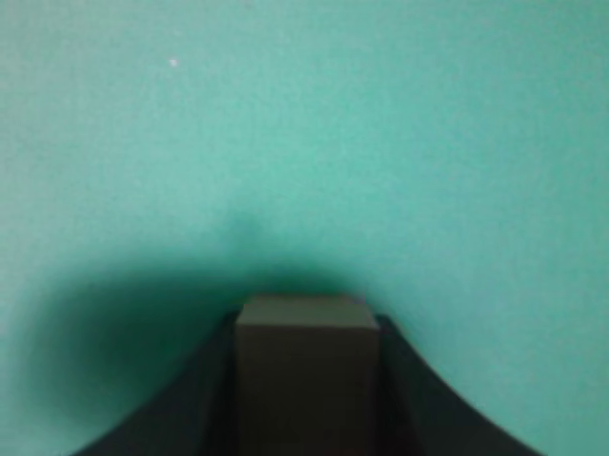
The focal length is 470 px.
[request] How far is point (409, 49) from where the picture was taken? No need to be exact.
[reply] Point (409, 49) lies at roughly 12 cm from the camera.
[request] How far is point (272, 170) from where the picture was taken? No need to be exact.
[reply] Point (272, 170) lies at roughly 13 cm from the camera.
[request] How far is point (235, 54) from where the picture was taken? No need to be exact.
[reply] Point (235, 54) lies at roughly 13 cm from the camera.
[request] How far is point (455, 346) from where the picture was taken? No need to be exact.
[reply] Point (455, 346) lies at roughly 12 cm from the camera.
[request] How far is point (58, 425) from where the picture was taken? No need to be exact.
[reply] Point (58, 425) lies at roughly 13 cm from the camera.
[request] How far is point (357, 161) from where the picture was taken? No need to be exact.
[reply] Point (357, 161) lies at roughly 12 cm from the camera.
